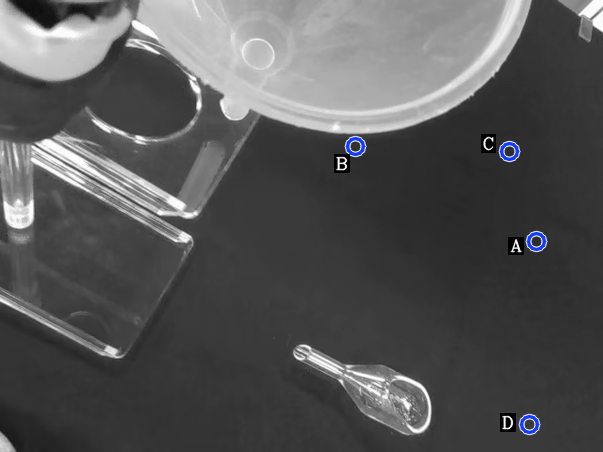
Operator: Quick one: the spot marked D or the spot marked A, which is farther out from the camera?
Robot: The spot marked A
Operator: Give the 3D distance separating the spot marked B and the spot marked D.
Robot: 265 mm
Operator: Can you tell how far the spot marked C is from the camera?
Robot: 578 mm
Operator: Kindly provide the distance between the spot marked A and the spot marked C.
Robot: 98 mm
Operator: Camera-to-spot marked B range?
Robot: 504 mm
